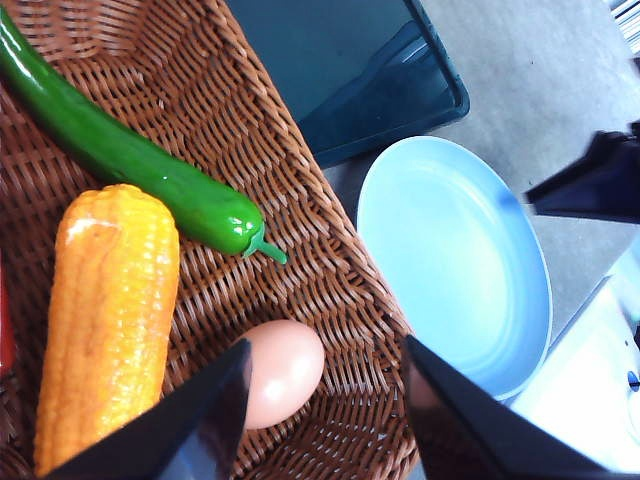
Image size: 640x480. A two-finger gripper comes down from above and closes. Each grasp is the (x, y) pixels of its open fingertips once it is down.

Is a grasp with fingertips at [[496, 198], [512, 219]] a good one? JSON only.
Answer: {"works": false, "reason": "too_narrow"}

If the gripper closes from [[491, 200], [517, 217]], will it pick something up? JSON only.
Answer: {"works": false, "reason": "slips"}

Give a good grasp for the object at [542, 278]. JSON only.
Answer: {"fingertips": [[382, 120], [431, 182]]}

